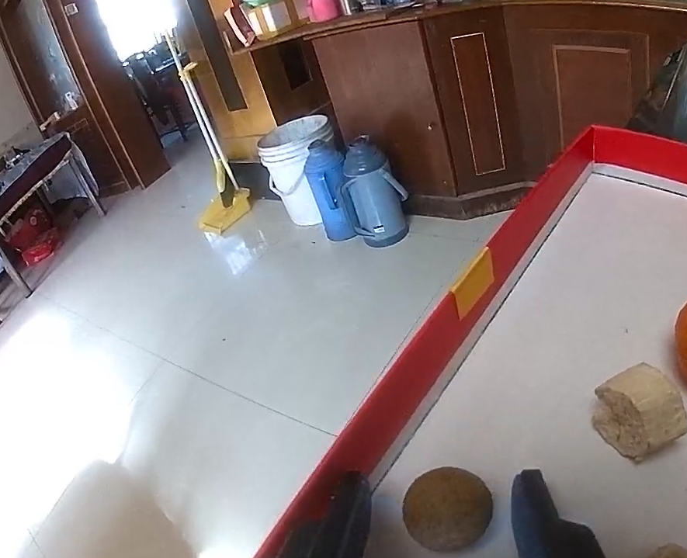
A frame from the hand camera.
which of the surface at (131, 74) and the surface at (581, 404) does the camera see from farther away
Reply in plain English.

Probably the surface at (131, 74).

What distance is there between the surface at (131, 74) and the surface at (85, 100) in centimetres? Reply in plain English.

Straight line: 42cm.

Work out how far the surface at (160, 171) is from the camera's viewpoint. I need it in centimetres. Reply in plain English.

Around 342cm.

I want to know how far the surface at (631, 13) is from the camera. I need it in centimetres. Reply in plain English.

It's roughly 95cm from the lens.

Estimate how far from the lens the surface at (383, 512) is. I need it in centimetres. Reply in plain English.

The camera is 12cm from the surface at (383, 512).

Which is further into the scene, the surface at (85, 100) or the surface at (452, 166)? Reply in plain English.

The surface at (85, 100) is farther.

